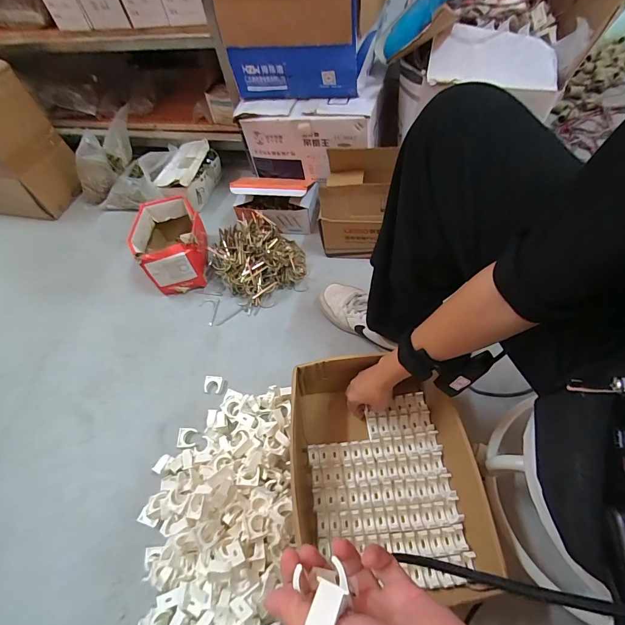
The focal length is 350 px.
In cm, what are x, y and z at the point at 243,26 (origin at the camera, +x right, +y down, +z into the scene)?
(-12.9, -53.9, 67.1)

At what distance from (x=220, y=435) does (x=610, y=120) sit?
1.149 meters

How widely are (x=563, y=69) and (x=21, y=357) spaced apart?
3.839ft

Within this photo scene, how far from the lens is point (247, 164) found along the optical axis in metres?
1.039

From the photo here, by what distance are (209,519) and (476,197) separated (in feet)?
1.723

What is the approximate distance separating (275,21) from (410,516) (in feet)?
2.822

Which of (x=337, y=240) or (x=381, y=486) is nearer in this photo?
(x=381, y=486)

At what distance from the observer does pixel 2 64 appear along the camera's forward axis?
79.4 centimetres

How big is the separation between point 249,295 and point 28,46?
0.785 meters

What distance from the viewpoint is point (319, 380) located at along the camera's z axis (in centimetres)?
59.3

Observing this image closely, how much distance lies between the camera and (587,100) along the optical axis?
946 millimetres

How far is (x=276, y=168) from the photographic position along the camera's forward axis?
0.862 m

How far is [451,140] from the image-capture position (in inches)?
13.27

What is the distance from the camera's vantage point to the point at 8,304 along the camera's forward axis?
82.9cm

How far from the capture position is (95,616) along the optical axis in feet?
1.614

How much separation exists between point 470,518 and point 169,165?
3.330 ft

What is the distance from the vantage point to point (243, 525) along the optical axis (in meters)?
0.493

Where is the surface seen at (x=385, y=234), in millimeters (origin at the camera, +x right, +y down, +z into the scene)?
(109, -115, 525)

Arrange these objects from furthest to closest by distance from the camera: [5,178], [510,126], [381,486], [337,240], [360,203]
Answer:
1. [5,178]
2. [337,240]
3. [360,203]
4. [381,486]
5. [510,126]

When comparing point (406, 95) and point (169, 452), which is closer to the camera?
point (169, 452)

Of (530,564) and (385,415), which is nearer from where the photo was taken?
(530,564)

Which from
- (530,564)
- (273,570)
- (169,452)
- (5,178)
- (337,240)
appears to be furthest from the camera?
(5,178)

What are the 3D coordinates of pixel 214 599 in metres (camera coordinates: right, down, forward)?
(-0.131, 0.382, 0.466)
